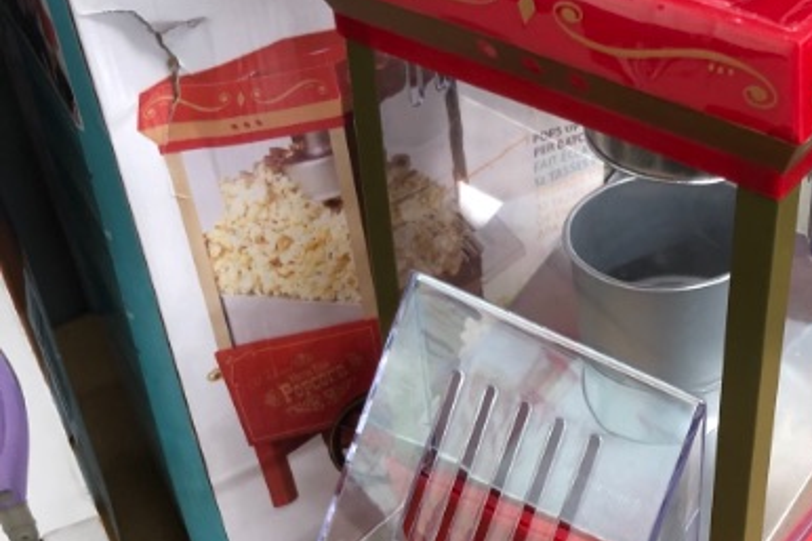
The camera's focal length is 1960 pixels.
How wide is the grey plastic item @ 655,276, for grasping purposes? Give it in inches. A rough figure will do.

4 inches

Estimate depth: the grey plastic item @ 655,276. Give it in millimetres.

853 millimetres

